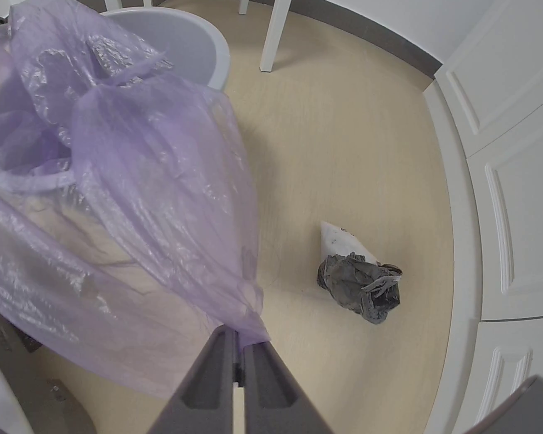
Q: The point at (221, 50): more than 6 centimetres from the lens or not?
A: yes
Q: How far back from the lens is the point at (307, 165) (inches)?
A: The camera is 16.5 inches from the point at (307, 165).
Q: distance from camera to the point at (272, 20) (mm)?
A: Its depth is about 367 millimetres.
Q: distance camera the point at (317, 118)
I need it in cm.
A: About 47.3 centimetres.
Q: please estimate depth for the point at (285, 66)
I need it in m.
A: 0.516 metres from the camera.
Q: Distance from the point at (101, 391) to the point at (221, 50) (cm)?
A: 46.6 centimetres or so.
